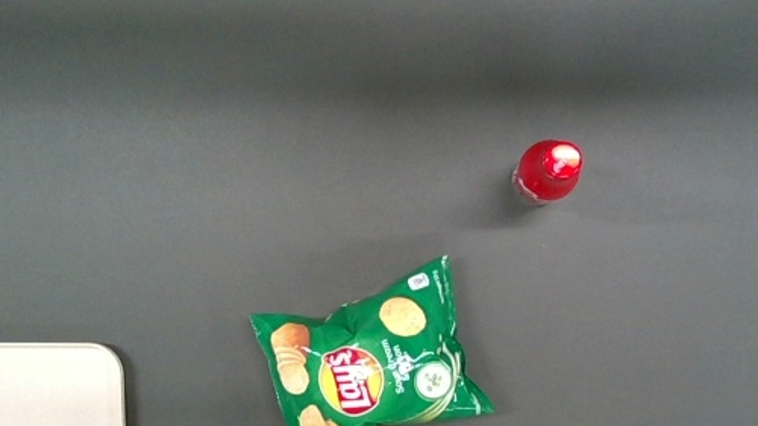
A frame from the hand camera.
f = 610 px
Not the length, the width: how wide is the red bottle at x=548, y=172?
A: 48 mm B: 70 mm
A
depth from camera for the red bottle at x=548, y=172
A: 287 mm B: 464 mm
B
